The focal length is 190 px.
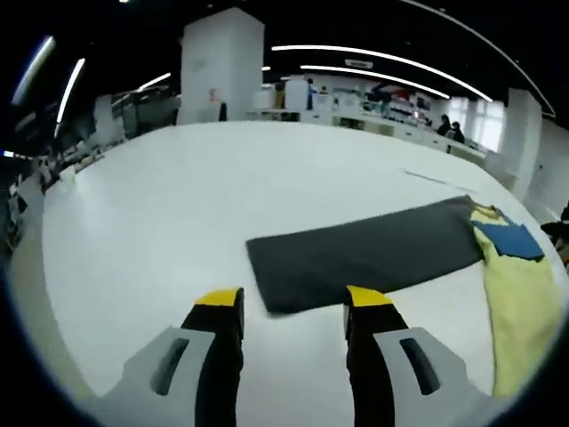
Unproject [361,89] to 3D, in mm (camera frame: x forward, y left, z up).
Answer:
(5077, -2298, 3972)

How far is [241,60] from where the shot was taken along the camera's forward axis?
2103 mm

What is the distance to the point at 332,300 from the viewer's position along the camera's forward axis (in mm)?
139

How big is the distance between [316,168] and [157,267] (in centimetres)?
32.8

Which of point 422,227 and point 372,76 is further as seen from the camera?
point 372,76

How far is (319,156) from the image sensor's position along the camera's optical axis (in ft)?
1.501

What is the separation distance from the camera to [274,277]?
0.157 m

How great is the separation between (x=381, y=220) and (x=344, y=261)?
97 mm

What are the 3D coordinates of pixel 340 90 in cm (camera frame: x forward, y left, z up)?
(532.7, -163.9, 399.6)

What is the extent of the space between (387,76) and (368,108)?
1.351m

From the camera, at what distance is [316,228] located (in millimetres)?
218

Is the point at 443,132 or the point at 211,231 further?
the point at 443,132

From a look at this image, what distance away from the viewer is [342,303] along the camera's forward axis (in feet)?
0.448

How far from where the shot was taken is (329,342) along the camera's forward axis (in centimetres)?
10.8

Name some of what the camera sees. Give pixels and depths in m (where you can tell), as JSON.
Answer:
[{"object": "garment", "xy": [520, 298]}, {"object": "dark grey rectangular template", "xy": [369, 251], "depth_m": 0.186}, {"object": "white table", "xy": [178, 205], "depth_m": 0.251}, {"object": "white pillar", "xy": [222, 67], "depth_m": 1.944}]

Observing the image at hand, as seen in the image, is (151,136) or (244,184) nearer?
(244,184)

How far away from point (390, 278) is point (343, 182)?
0.686 feet

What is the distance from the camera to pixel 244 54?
6.950 feet
